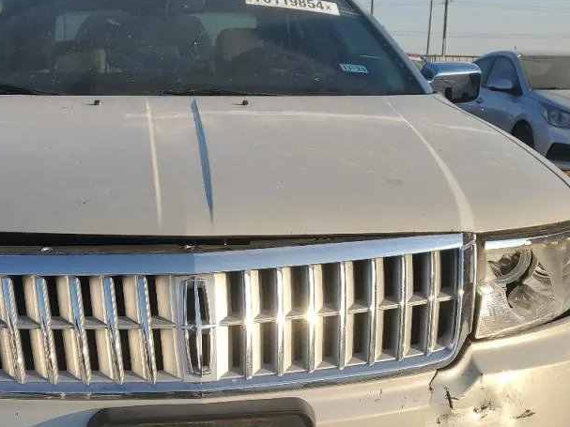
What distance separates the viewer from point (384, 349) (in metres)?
1.85

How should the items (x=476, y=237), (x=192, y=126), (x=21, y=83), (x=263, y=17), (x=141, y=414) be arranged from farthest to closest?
(x=263, y=17), (x=21, y=83), (x=192, y=126), (x=476, y=237), (x=141, y=414)

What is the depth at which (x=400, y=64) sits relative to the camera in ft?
10.7

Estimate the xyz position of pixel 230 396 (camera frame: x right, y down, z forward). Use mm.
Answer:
(-106, 358, 1704)

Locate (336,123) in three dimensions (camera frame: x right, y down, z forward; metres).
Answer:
(0.13, -0.24, 2.43)

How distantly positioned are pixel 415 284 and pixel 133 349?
598 mm

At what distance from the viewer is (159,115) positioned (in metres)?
2.38

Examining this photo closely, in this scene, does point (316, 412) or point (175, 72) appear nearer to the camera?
point (316, 412)

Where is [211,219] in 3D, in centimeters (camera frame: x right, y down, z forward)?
(-15, 1, 176)

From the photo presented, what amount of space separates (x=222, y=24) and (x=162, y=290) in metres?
1.71

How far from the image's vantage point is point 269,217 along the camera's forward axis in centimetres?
179

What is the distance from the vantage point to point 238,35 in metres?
3.15

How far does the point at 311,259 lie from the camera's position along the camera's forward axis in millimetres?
1761

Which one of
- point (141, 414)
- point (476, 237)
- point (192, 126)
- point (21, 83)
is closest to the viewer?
point (141, 414)

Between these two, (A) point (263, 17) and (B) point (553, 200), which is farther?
(A) point (263, 17)

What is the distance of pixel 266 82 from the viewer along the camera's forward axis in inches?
115

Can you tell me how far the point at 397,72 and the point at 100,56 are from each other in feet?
3.38

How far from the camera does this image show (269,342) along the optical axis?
1742 millimetres

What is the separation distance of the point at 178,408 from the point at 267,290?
0.95 feet

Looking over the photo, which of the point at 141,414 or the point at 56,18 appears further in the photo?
the point at 56,18

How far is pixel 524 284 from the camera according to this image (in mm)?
2028

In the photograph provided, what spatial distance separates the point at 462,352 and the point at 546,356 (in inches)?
7.7

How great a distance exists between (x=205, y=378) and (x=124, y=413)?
6.9 inches
